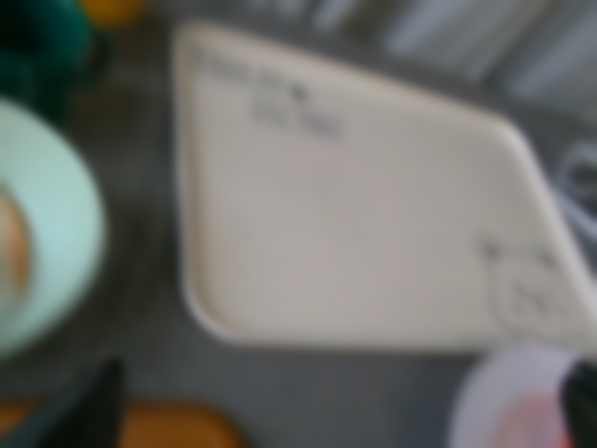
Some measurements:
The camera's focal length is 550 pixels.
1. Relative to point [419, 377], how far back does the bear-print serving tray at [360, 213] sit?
0.064 metres
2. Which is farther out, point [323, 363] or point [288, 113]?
Point [288, 113]
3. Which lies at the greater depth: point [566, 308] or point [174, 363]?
Point [566, 308]
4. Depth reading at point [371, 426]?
0.313 metres
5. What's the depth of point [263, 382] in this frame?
0.296 metres
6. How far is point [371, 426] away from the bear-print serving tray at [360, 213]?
0.162 metres
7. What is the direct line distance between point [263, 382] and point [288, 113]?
0.228 metres
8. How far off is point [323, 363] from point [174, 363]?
0.092 metres
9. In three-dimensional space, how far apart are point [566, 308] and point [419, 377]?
0.195 metres
